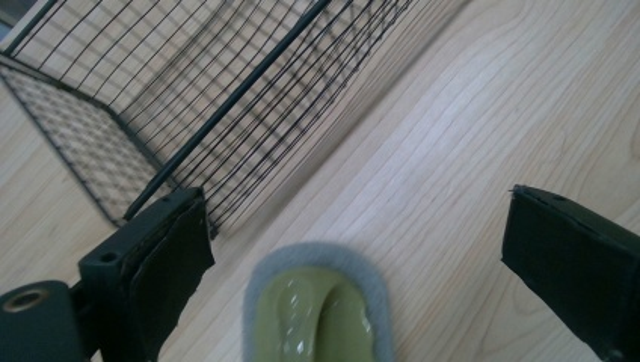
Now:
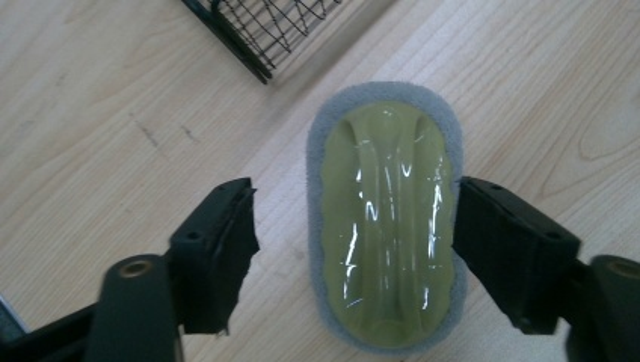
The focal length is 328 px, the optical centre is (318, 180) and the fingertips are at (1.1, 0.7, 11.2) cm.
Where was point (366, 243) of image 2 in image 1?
out of view
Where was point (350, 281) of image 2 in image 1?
out of view
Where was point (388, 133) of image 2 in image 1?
[295, 309]
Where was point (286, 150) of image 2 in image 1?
[232, 301]
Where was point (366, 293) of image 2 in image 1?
out of view
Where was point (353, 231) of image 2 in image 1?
out of view
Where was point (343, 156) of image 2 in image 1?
[267, 323]
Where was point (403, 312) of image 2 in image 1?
out of view
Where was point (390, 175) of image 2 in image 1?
[290, 354]
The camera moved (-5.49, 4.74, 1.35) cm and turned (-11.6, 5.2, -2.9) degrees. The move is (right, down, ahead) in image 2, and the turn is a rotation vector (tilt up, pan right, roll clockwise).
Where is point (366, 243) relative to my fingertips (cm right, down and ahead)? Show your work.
Same point in image 1: out of view, so can't triangulate
Depth ≈ 14.9 cm
Right of the camera = (x - centre x) · depth / focal length = (366 - 318) · 14.9 / 328 = 2.2 cm
Down from the camera = (y - centre y) · depth / focal length = (243 - 180) · 14.9 / 328 = 2.9 cm
Offset = (right, down, depth) - fingertips = (2.2, 2.9, 14.9) - (1.1, 0.7, 11.2) = (1.1, 2.2, 3.7) cm
Between the fingers? no
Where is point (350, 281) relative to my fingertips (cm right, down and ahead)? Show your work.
Same point in image 1: out of view, so can't triangulate
Depth ≈ 15.1 cm
Right of the camera = (x - centre x) · depth / focal length = (350 - 318) · 15.1 / 328 = 1.5 cm
Down from the camera = (y - centre y) · depth / focal length = (281 - 180) · 15.1 / 328 = 4.6 cm
Offset = (right, down, depth) - fingertips = (1.5, 4.6, 15.1) - (1.1, 0.7, 11.2) = (0.4, 3.9, 3.9) cm
Between the fingers? no
